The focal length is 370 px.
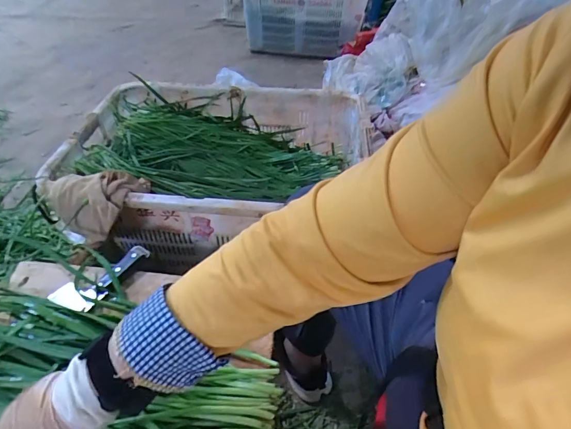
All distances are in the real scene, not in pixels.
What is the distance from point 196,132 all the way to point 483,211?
0.850 m

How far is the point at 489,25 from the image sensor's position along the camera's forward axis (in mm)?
1190

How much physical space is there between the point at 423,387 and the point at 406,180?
0.714 ft

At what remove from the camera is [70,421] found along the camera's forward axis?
28.0 cm

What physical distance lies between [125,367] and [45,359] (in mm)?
210

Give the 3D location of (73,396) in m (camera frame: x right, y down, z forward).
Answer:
(-0.171, 0.146, 0.283)

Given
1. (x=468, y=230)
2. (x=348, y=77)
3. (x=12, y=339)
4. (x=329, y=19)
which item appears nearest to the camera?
(x=468, y=230)

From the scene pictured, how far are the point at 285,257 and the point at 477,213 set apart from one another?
129 millimetres

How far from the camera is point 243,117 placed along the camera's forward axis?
3.490 ft

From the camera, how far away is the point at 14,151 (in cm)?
132.8

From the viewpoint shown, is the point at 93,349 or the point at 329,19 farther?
the point at 329,19

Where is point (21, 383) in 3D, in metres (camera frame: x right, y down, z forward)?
(-0.302, 0.193, 0.398)

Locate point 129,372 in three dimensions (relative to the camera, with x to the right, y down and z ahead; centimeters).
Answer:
(-12.7, 12.8, 28.7)

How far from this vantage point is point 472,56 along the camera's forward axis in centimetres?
119.4

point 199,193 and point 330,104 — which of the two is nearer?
point 199,193

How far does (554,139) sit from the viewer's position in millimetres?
174

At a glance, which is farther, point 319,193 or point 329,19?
point 329,19

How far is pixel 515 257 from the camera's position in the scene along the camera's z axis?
0.625 feet

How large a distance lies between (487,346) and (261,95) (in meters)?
0.941

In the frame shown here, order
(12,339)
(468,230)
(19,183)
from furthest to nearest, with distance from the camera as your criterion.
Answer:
(19,183), (12,339), (468,230)

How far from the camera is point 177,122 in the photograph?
944 mm

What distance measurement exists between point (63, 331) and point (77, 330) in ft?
0.055

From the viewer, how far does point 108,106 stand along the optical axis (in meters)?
0.880
